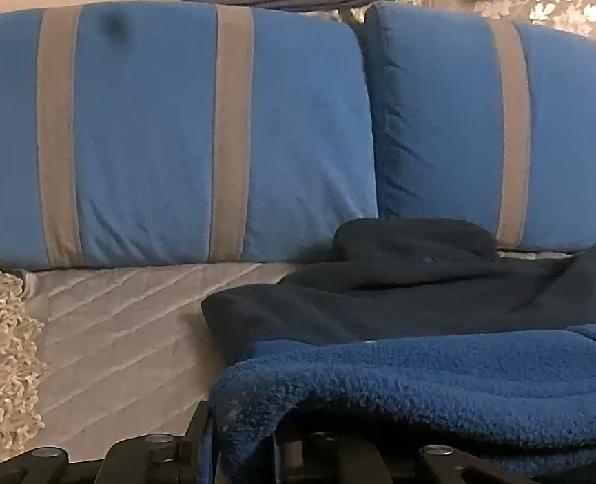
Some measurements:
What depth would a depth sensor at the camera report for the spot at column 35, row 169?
0.475 m
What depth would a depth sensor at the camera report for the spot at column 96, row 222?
0.508 m
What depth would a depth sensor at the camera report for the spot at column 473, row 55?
0.559 m
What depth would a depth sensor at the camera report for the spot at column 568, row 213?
0.601 m
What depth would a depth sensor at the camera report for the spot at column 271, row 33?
0.545 m
